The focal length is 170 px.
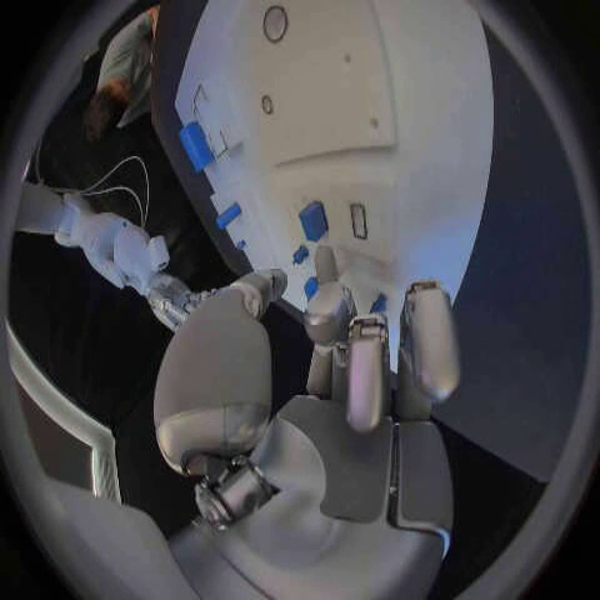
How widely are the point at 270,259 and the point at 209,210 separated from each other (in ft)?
0.82

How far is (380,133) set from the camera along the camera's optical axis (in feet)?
0.22

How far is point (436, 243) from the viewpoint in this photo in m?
0.09

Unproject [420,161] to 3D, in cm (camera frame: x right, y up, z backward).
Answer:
(6.3, 5.9, -6.6)

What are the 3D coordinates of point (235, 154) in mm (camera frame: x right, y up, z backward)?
(-81, 143, -169)

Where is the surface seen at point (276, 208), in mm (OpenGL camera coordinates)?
(-28, 83, -180)

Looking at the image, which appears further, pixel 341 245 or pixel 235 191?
pixel 235 191

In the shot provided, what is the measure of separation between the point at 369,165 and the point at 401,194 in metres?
0.02

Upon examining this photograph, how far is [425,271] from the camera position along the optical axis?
0.10 meters

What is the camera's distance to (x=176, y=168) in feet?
1.22

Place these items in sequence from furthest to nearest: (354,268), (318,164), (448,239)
(354,268) > (318,164) > (448,239)

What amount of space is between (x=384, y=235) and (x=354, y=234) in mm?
25

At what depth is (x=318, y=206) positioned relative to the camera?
0.12 m

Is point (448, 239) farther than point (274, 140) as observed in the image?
No

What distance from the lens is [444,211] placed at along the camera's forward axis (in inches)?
2.82

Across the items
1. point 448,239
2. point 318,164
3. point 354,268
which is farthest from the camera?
point 354,268

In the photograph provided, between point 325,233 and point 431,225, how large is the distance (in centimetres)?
8.7

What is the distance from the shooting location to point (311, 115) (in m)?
0.08

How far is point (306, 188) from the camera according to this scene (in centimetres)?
12.9

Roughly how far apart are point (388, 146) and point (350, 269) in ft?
0.33

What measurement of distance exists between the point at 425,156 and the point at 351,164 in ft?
0.15

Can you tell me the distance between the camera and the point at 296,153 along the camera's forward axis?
111mm

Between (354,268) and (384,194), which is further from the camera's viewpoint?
(354,268)
